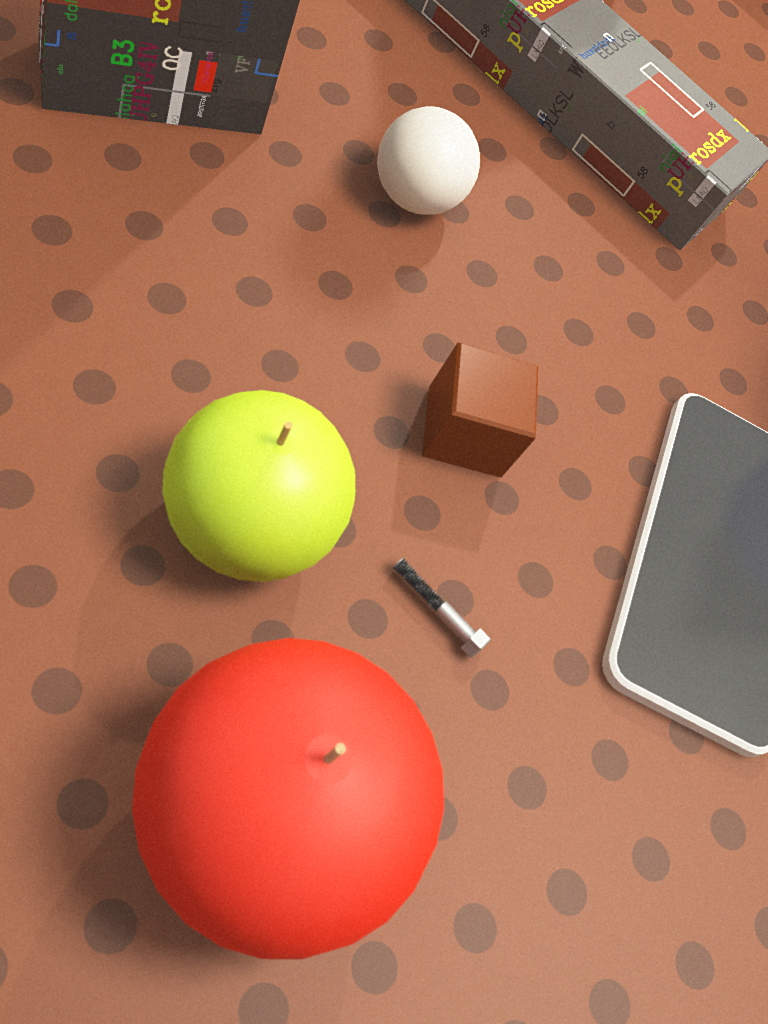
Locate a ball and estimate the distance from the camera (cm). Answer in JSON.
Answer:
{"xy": [428, 160], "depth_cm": 41.0}

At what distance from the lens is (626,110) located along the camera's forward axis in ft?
1.53

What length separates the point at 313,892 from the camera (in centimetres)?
24.1

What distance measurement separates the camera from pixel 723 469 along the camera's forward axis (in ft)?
1.39

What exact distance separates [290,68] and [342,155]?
52 millimetres

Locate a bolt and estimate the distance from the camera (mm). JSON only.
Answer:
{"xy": [444, 611], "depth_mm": 354}

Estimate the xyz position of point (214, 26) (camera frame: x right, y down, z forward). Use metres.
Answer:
(-0.063, -0.181, 0.384)

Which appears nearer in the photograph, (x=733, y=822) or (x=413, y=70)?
(x=733, y=822)

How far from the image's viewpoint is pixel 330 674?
10.30 inches

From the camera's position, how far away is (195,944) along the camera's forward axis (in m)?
0.29

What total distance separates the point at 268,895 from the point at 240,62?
311 millimetres

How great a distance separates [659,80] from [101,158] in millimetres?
258

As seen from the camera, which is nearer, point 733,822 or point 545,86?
point 733,822

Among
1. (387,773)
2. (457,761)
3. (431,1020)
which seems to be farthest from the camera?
(457,761)

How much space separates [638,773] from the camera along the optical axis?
358mm

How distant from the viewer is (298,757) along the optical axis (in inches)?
9.61

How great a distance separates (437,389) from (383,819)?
0.19 meters

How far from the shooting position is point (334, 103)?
0.46 meters

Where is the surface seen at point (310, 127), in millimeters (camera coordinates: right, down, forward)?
(-32, -167, 448)
